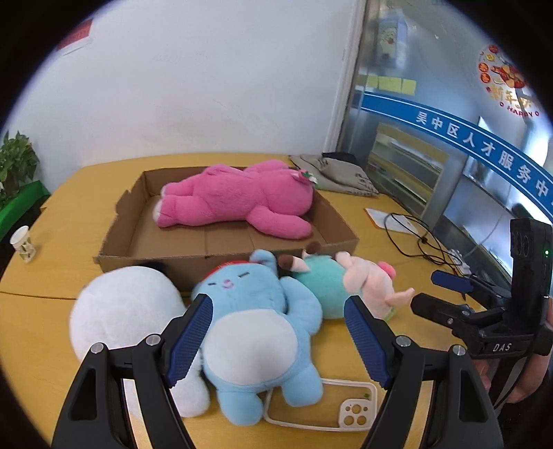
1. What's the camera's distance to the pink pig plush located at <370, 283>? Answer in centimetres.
Depth: 27.5 centimetres.
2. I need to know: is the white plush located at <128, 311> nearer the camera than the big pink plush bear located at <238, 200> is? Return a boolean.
True
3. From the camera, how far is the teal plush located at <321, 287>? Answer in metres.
Around 0.271 metres.
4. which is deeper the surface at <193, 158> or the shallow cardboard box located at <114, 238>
The surface at <193, 158>, by depth.
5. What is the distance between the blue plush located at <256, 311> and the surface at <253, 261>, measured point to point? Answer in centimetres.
It's about 9.0 centimetres.
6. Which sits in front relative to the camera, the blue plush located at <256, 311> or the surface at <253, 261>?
The blue plush located at <256, 311> sits closer.
